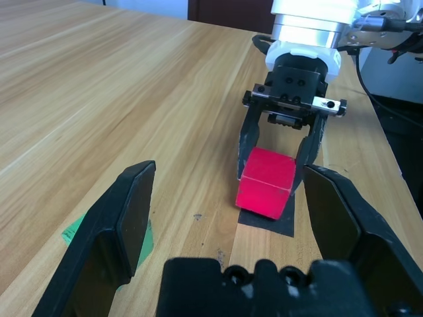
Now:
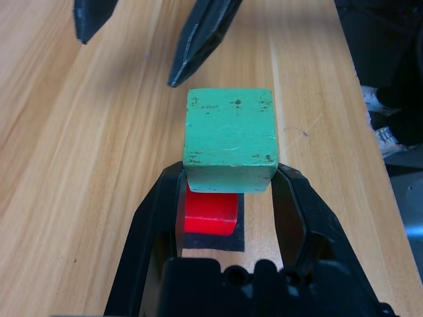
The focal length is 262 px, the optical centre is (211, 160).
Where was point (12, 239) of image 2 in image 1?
[108, 187]
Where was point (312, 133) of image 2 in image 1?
[352, 172]
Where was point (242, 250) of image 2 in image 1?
[292, 236]
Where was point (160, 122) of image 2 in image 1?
[230, 141]
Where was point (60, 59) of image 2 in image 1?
[160, 90]
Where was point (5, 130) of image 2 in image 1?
[115, 122]
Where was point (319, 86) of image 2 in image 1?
[357, 143]
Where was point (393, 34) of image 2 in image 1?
[417, 154]
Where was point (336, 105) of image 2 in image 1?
[371, 157]
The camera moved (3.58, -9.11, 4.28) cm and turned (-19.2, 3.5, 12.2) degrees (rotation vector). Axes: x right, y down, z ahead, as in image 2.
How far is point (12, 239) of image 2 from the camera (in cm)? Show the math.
Match in image 1: (108, 187)
Lens distortion: small
Corrected for the turn = (108, 187) rotated by (19.2, -3.5, -12.2) degrees = (87, 122)
Shift in y = 122 - 239 = -117 px
Pixels from centre = 122 - 160 = -38 px
Depth = (focal length * move down - pixels from centre * move ahead) / shift = (262 * (-9.11) - (-38) * 4.28) / (-117) = (-2386.82 - (-162.64)) / (-117) = -2224.18 / (-117) = 19.0 cm
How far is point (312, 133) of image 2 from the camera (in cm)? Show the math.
Match in image 1: (352, 172)
Lens distortion: small
Corrected for the turn = (352, 172) rotated by (19.2, -3.5, -12.2) degrees = (330, 54)
Shift in y = 54 - 133 = -79 px
Pixels from centre = 54 - 160 = -106 px
Depth = (focal length * move down - pixels from centre * move ahead) / shift = (262 * (-9.11) - (-106) * 4.28) / (-79) = (-2386.82 - (-453.68)) / (-79) = -1933.14 / (-79) = 24.5 cm
